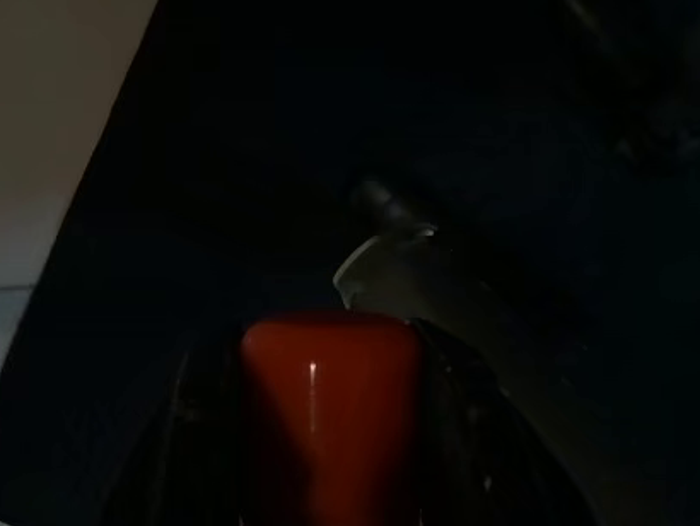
| sensor-to-red-capped bottle at (330, 434) distance (cm) | 8.6 |
| point (484, 412)–the red-capped bottle at (330, 434) distance (cm) | 1.9 |
| distance from point (383, 485) to point (385, 414) (cm) | 0.9 |
